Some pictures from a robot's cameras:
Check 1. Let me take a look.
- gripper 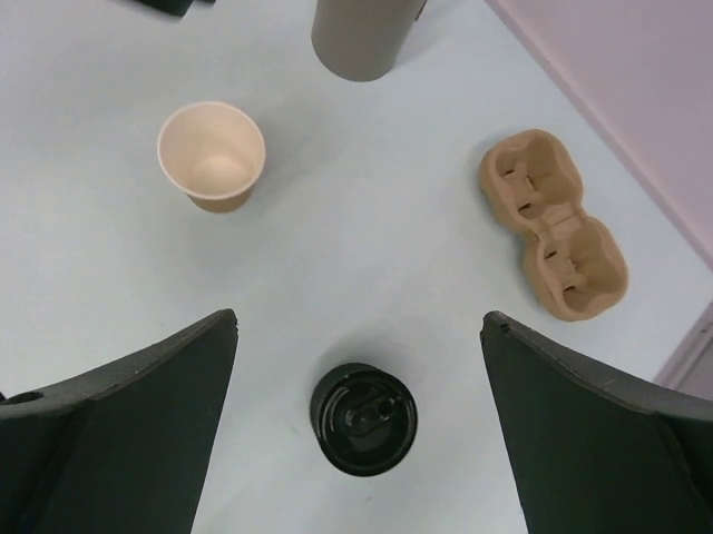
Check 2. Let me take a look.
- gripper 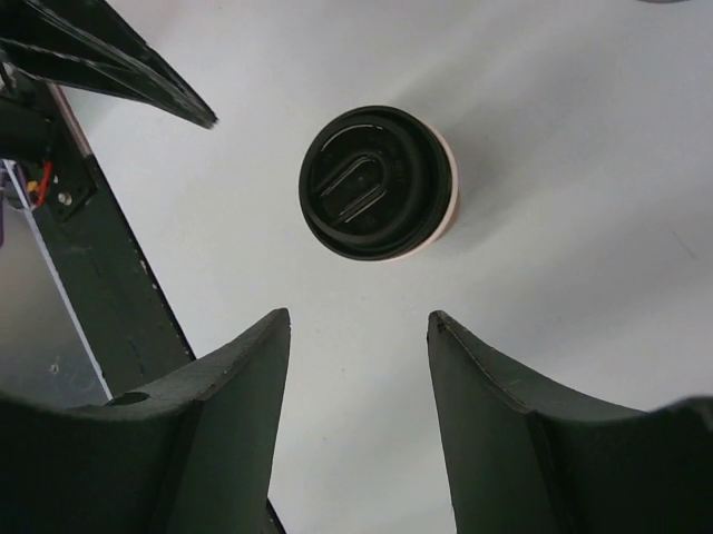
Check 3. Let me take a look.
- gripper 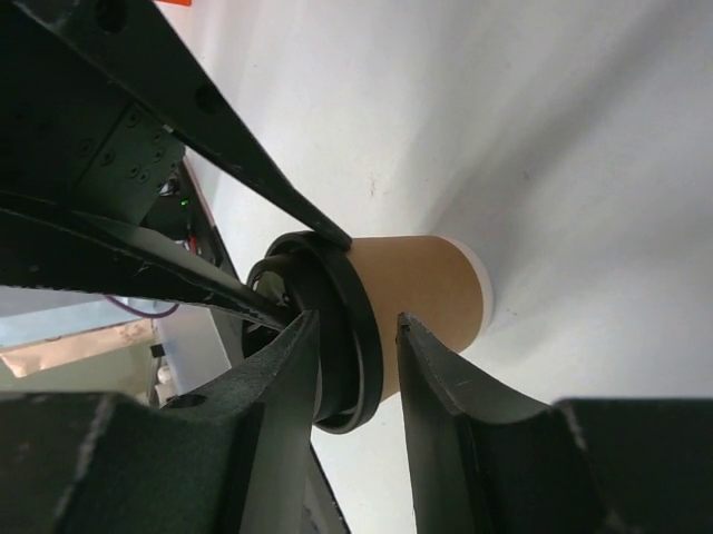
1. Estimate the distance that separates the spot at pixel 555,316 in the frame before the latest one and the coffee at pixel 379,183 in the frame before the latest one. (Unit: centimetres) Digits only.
16.4
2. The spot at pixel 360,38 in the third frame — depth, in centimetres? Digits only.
27.0
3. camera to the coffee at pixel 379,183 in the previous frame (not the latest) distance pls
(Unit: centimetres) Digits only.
24.0
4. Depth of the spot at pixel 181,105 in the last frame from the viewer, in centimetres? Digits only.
12.1
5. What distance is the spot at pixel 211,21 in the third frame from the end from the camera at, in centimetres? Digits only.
48.2
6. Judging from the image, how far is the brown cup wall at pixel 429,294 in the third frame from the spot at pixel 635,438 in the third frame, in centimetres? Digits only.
15.4
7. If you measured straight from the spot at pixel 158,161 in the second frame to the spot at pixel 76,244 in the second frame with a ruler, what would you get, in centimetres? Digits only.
14.9
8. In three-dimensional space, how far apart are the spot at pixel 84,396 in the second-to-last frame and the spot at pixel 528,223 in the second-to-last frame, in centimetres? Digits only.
50.5
